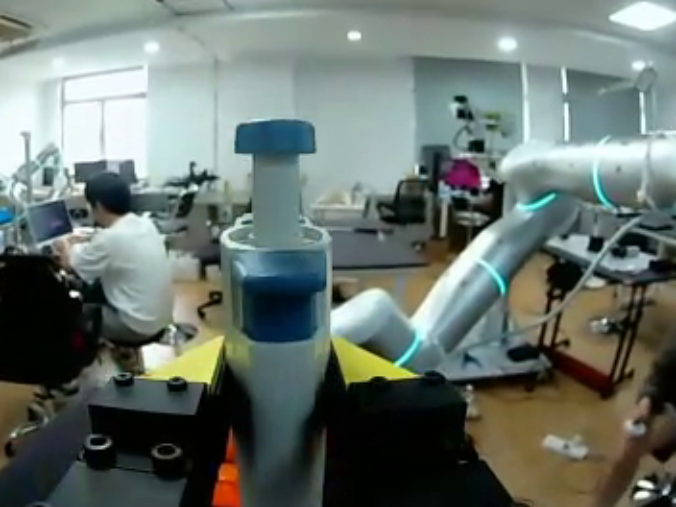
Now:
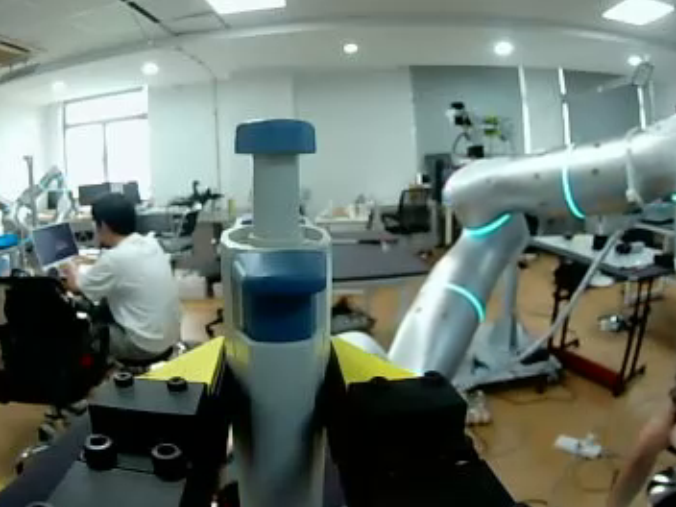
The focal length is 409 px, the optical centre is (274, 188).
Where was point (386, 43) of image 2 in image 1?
[390, 32]
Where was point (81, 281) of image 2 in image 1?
[75, 260]
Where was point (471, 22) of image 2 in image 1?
[476, 17]
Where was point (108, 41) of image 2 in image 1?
[110, 18]
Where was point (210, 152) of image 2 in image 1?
[208, 133]
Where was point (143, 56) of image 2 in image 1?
[144, 35]
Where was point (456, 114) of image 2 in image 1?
[458, 107]
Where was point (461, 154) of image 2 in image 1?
[462, 148]
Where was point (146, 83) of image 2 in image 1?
[147, 62]
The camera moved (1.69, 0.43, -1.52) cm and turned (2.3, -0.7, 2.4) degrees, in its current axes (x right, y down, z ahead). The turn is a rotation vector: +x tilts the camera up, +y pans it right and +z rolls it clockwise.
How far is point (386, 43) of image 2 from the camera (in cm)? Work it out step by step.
In image 1: (390, 32)
Lens distortion: too large to triangulate
Depth by eye ≈ 410.3 cm
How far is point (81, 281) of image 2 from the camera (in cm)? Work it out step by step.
In image 1: (75, 260)
Lens distortion: too large to triangulate
Depth by eye ≈ 173.3 cm
